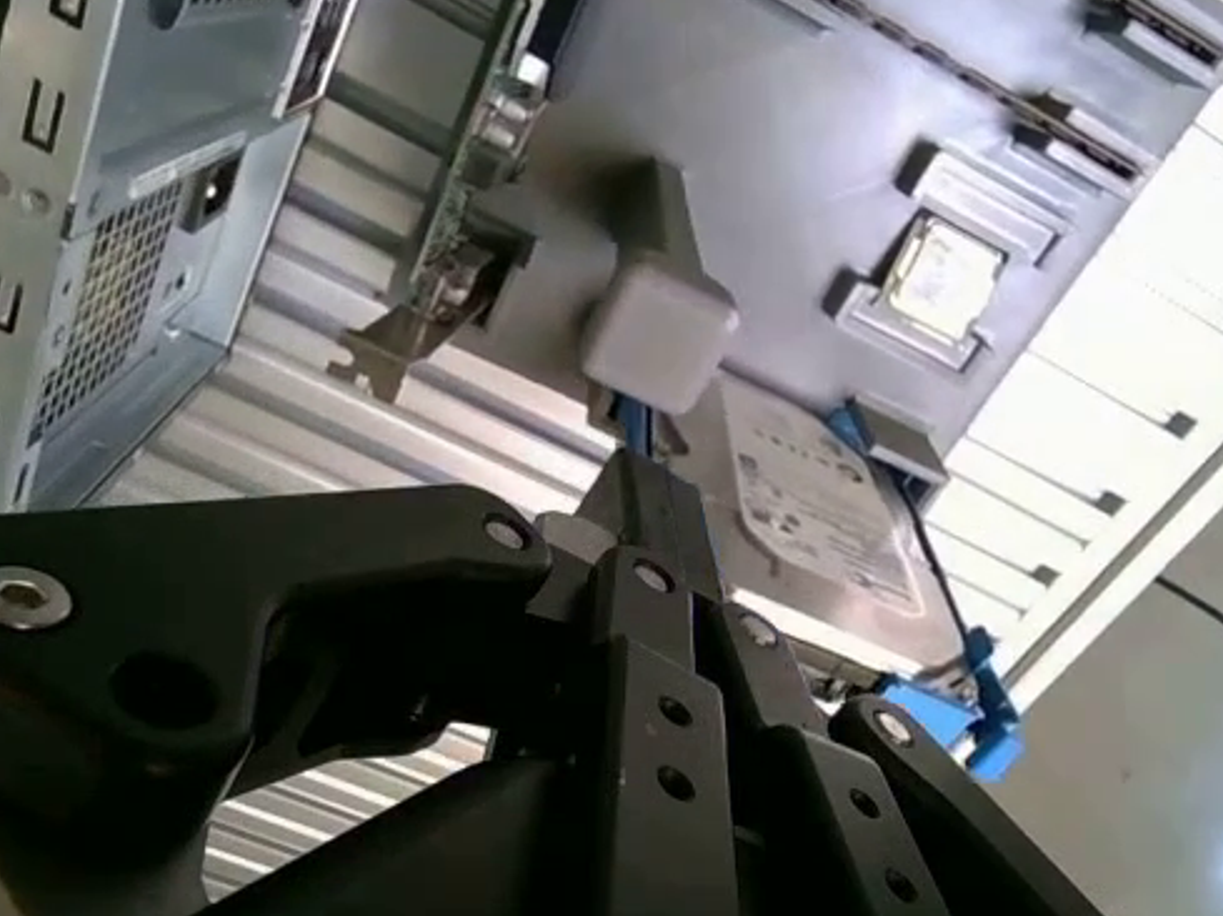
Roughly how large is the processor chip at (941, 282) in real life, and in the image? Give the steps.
Actual span ~ 3.3 cm
Edge pixels: (920, 325), (966, 234)
Apparent span = sqrt((966 - 920)**2 + (325 - 234)**2) = 102 px
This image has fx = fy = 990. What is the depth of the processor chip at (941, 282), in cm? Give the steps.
Distance = focal length * actual span / apparent span = 990 * 3.3 / 102 = 32.0 cm
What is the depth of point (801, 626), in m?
0.256
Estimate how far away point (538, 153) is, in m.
0.326
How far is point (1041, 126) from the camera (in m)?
0.308
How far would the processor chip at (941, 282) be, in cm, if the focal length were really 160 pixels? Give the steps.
Distance = focal length * actual span / apparent span = 160 * 3.3 / 102 = 5.2 cm
